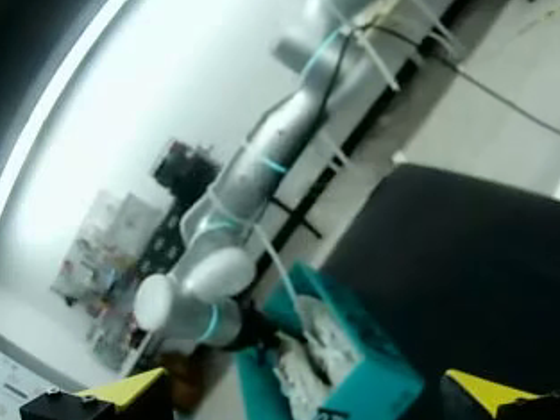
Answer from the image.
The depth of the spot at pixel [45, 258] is 3.1 m.
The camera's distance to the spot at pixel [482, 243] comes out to 0.6 m.
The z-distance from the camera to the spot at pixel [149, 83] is 2.9 m.
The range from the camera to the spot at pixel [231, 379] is 2.9 m.
